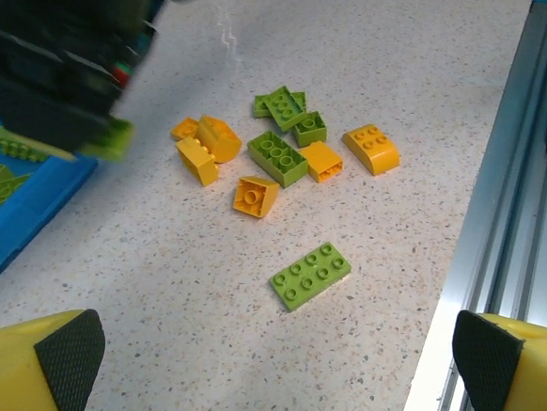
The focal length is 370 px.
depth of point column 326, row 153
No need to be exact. Point column 326, row 153 sits about 38 centimetres away.
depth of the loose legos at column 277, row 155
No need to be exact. The loose legos at column 277, row 155 sits about 39 centimetres away.
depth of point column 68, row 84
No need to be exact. Point column 68, row 84 sits about 17 centimetres away.
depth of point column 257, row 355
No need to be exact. Point column 257, row 355 sits about 28 centimetres away.
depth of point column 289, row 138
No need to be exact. Point column 289, row 138 sits about 42 centimetres away.
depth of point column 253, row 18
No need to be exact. Point column 253, row 18 sits about 61 centimetres away.
